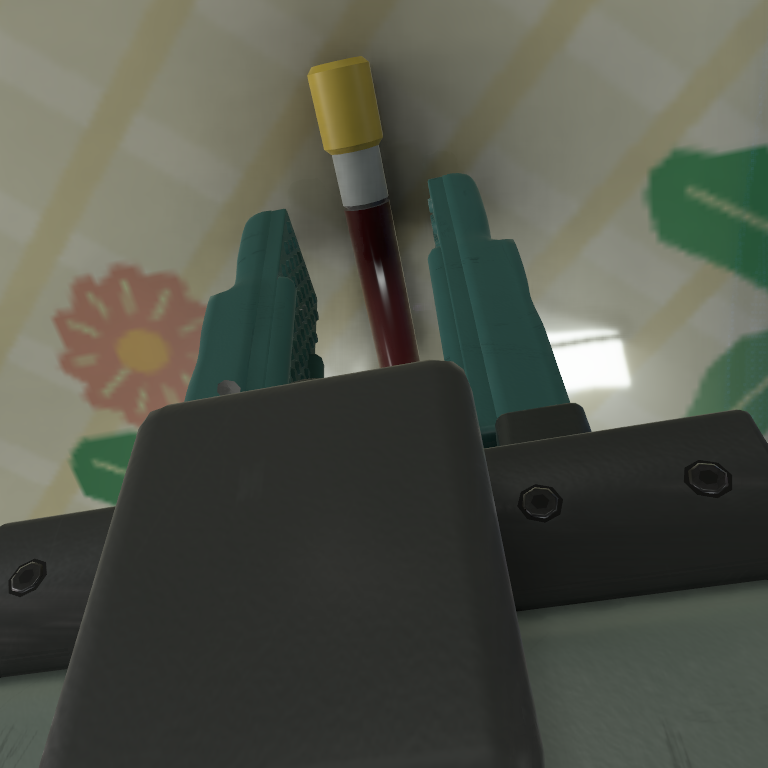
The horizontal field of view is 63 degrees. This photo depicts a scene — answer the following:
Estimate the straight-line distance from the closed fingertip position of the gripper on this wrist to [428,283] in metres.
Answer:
0.033

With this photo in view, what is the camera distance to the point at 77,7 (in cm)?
15.5

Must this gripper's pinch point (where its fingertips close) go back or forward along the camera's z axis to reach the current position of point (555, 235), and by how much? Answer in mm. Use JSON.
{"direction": "forward", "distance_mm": 20}

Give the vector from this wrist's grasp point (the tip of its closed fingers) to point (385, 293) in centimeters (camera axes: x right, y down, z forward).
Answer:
(0.4, 1.0, 1.5)

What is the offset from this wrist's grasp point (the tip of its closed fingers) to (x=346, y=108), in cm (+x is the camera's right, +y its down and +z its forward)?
(-0.5, -3.0, -0.6)

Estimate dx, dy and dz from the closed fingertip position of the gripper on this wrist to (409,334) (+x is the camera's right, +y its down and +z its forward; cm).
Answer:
(1.1, 2.1, 2.3)

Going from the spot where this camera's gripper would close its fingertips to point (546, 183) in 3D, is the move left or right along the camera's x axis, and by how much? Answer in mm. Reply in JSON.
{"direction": "right", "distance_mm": 47}

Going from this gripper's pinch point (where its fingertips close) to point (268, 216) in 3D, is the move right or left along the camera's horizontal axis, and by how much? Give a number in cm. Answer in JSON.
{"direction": "left", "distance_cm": 2.2}

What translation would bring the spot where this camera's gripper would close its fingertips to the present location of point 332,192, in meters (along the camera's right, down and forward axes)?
(-0.010, -0.018, 0.018)

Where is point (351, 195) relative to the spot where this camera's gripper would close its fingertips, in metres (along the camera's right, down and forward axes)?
(-0.004, -0.013, 0.005)

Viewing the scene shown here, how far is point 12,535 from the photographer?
0.080 meters

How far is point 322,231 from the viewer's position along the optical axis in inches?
6.95

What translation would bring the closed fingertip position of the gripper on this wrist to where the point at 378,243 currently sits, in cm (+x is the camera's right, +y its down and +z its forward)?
(0.2, -0.2, 0.9)

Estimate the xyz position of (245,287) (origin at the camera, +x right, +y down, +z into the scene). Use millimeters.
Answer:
(-27, -19, 125)

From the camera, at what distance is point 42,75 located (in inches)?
6.34

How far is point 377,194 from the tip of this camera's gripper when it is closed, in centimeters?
1.4

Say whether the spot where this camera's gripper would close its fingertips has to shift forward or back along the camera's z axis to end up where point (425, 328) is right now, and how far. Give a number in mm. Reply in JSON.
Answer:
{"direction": "forward", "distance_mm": 33}

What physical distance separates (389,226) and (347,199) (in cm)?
1.3

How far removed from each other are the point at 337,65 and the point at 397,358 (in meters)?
0.075
